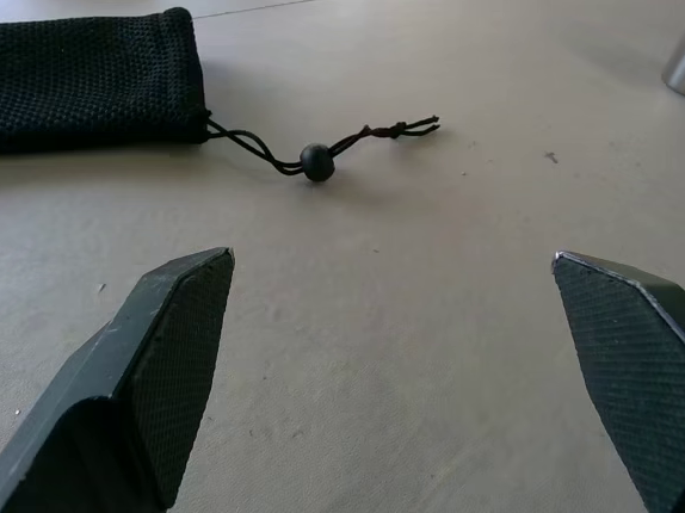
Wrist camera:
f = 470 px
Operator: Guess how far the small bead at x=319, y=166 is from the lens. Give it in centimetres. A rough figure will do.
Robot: roughly 18 centimetres
